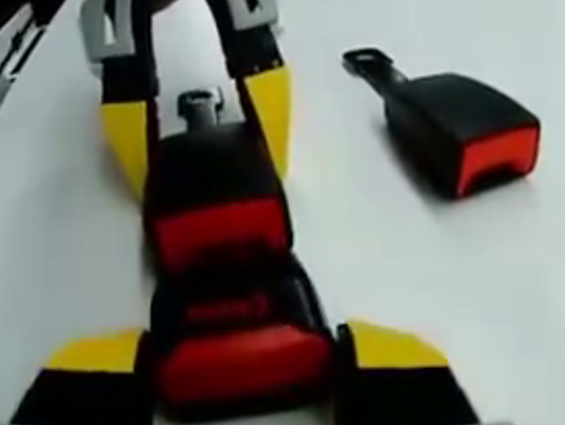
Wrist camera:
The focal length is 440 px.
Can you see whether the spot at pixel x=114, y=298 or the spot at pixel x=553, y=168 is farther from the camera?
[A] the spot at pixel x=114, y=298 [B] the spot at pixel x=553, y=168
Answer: B
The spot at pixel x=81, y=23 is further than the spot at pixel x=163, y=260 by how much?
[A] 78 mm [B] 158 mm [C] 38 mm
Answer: C
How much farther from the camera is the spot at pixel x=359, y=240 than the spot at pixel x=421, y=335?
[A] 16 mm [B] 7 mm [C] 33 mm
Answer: C
